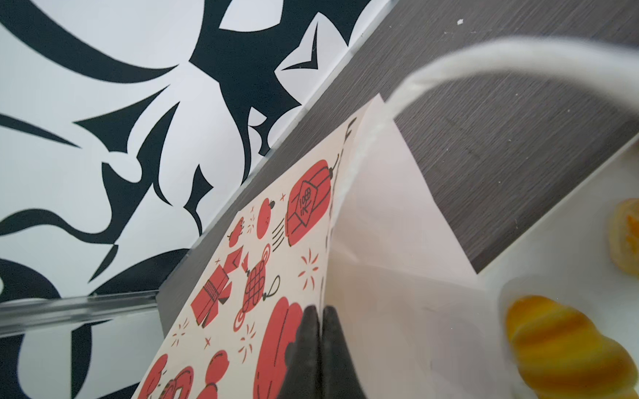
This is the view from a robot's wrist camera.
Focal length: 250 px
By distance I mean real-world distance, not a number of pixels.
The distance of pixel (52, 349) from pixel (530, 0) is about 33.4 in.
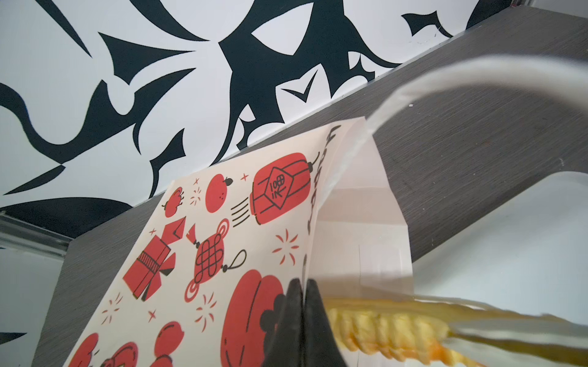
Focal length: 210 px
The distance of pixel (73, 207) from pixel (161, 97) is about 11.4 in.
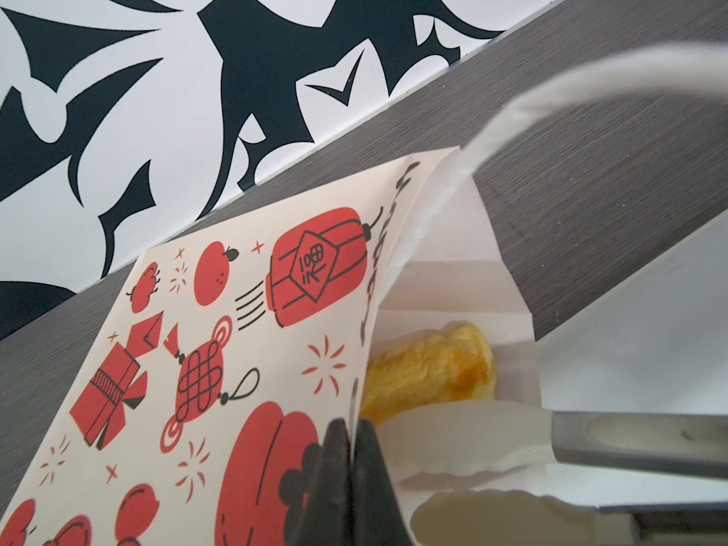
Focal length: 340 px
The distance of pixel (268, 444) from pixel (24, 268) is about 18.9 in.
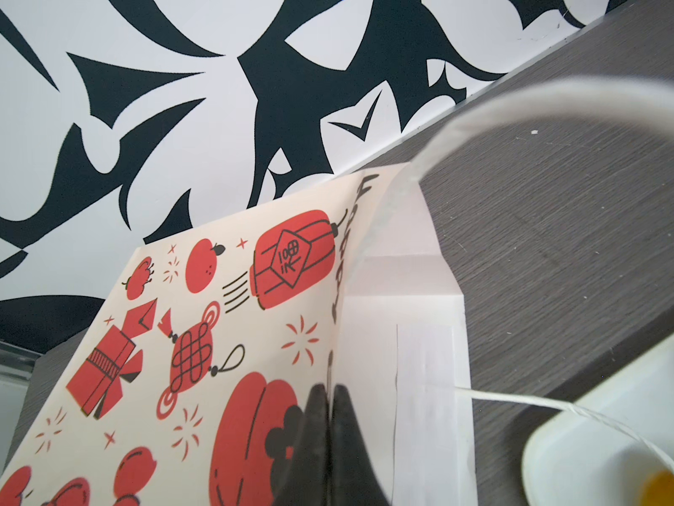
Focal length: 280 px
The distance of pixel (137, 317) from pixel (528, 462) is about 11.0 in.
